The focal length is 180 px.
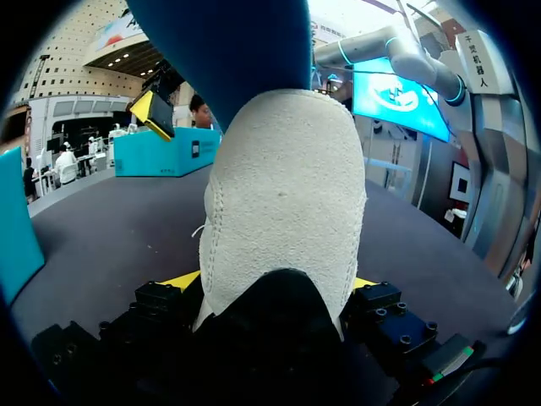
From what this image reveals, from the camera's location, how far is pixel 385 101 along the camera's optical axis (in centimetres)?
109.1

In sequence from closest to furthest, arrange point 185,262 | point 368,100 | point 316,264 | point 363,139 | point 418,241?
point 316,264, point 185,262, point 418,241, point 368,100, point 363,139

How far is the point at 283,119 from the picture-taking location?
0.068 meters

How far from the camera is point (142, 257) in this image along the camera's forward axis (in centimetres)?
13.9

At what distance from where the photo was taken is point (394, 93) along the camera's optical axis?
102.5 cm

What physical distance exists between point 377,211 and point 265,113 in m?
0.332

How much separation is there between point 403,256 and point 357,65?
167.8cm

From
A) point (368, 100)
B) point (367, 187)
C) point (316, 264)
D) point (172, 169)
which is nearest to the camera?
point (316, 264)

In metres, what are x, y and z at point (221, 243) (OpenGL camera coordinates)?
(-0.019, -0.014, -0.068)

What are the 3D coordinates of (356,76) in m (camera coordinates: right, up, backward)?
(0.761, 1.142, -1.115)

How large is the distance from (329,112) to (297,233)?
5.5 cm

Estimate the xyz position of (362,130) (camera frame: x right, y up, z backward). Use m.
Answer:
(2.468, 2.030, -3.978)

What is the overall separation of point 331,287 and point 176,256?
0.144 m

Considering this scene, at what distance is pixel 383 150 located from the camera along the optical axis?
11.096 ft

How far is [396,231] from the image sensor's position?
231mm

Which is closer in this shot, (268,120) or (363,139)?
(268,120)

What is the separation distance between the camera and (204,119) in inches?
47.09

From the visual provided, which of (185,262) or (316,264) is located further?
(185,262)

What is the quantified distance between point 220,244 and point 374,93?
5.632ft

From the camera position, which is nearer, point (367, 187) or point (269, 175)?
point (269, 175)

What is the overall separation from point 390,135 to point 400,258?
417.9cm

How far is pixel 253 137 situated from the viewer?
0.069 m

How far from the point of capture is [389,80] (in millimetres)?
991
